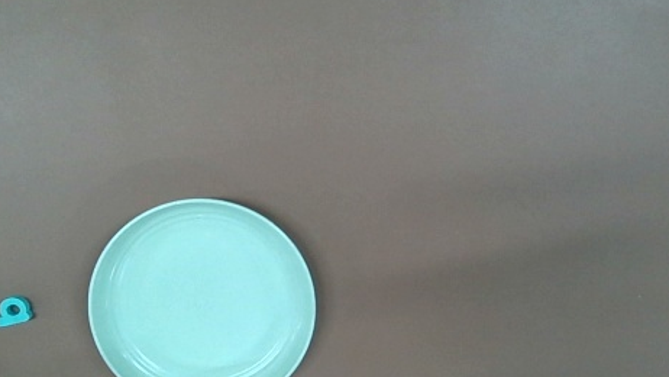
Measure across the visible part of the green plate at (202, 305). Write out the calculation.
Real size ≈ 20.0 cm
Edge pixels: (87, 306), (316, 306)
Size in the image = 316 - 87 = 229 px
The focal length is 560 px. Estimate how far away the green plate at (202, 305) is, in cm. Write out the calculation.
Depth = focal length × real size / size in the image = 560 × 20.0 / 229 = 48.9 cm
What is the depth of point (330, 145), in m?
0.49
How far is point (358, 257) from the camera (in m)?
0.52
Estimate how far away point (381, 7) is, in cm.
46.9
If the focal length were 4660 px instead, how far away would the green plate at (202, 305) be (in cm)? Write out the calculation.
Depth = focal length × real size / size in the image = 4660 × 20.0 / 229 = 407.0 cm
